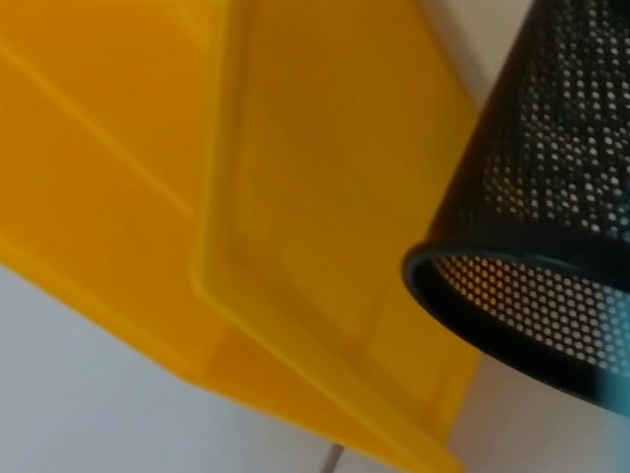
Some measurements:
which nearer the spot at column 106, row 203 vs the spot at column 258, row 123 = spot at column 258, row 123
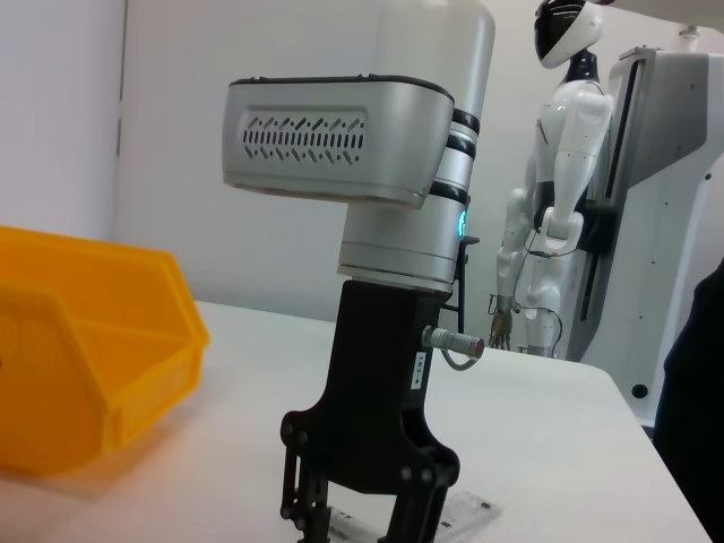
which nearer the spot at column 301, row 292 vs the spot at column 604, row 163 = spot at column 301, row 292
